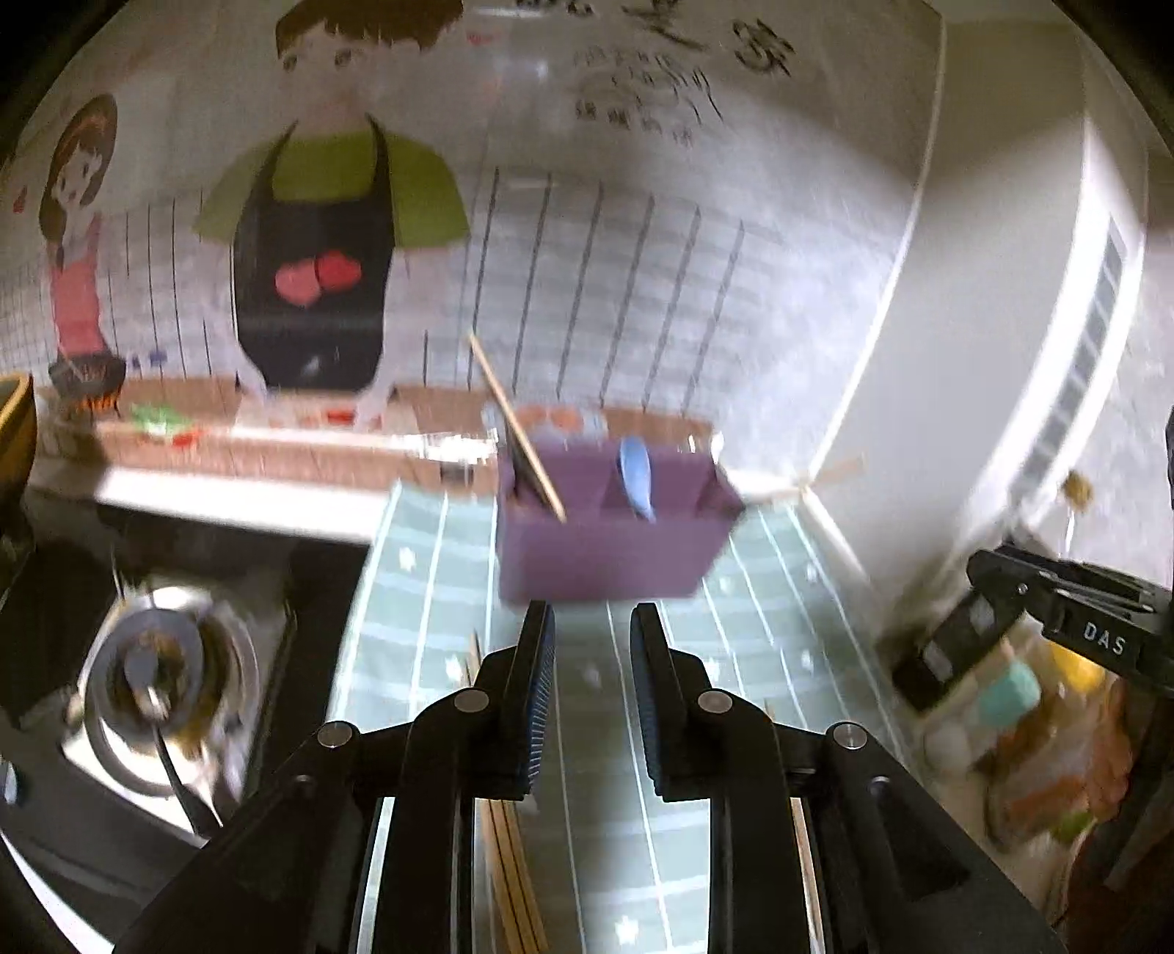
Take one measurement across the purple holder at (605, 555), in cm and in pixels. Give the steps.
Physical size ≈ 18.1 cm
Edge pixels: (497, 525), (739, 516)
Apparent size = sqrt((739 - 497)^2 + (525 - 516)^2) = 242 px
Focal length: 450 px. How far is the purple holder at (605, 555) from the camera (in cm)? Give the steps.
Distance = focal length * physical size / apparent size = 450 * 18.1 / 242 = 33.7 cm
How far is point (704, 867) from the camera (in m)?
0.206
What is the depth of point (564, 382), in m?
0.395
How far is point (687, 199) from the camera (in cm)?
30.1
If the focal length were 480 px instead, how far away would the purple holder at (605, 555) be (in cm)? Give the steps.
Distance = focal length * physical size / apparent size = 480 * 18.1 / 242 = 35.9 cm
